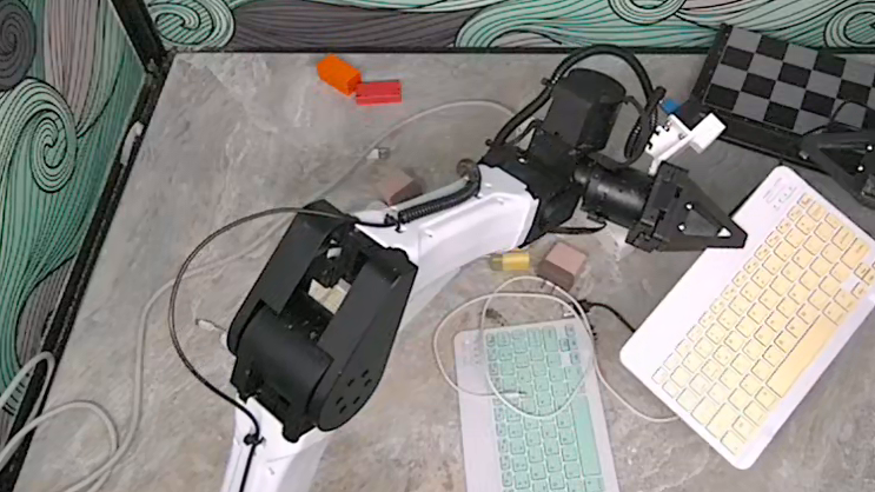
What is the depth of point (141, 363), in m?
0.932
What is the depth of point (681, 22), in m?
1.255
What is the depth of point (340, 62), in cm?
123.5
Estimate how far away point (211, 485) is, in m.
0.848
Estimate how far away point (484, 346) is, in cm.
94.4
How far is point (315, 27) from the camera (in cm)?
124.0
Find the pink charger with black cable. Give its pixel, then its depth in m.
(562, 265), 0.993 m
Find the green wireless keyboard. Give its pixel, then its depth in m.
(545, 484), 0.850 m
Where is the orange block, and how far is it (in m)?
(333, 70), 1.210 m
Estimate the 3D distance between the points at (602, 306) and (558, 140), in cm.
29.0
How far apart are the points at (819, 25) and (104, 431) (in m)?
1.050
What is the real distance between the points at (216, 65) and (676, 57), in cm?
66.5
